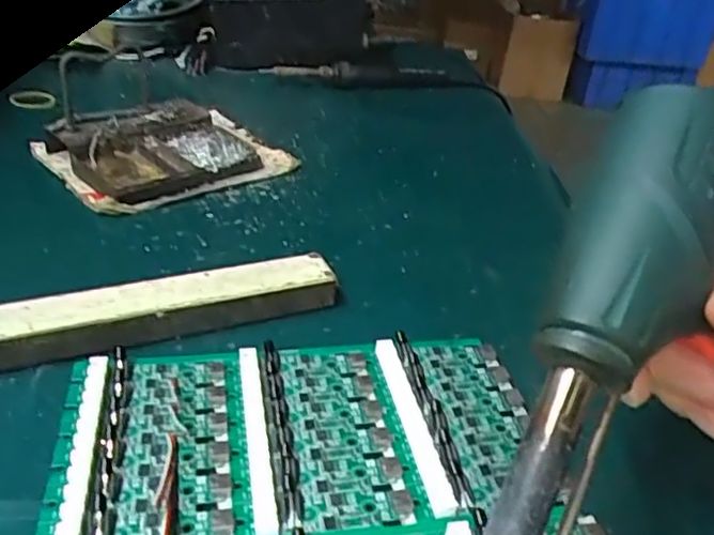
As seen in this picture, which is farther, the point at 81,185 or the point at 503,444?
the point at 81,185

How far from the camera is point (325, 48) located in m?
0.667

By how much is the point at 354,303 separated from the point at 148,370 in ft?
0.372

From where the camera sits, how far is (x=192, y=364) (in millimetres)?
305

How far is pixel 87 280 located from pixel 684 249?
1.044 ft

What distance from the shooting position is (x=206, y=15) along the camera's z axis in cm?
69.8

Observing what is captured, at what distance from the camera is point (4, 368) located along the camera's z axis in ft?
0.953

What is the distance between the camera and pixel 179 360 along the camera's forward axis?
306mm

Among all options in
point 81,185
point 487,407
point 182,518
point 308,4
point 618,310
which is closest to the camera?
point 618,310

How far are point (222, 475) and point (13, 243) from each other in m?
0.214

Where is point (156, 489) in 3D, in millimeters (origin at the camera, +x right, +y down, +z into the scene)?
(-72, 80, 244)

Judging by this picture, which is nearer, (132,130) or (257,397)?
(257,397)

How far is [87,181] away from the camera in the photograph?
437 millimetres

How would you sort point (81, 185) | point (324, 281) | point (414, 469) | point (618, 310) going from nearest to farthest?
point (618, 310) < point (414, 469) < point (324, 281) < point (81, 185)

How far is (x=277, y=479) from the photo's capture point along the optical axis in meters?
0.250

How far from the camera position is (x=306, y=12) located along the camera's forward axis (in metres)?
0.676

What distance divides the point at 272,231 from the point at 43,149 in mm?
185

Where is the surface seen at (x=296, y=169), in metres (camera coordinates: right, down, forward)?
(-0.045, -0.072, 0.502)

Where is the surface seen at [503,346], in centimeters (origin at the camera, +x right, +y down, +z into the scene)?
(7.4, 4.0, 34.4)

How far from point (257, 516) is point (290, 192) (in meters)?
0.271

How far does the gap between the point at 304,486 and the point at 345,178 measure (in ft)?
0.956

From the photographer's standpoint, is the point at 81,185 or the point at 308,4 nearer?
the point at 81,185

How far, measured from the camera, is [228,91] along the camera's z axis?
0.673 metres
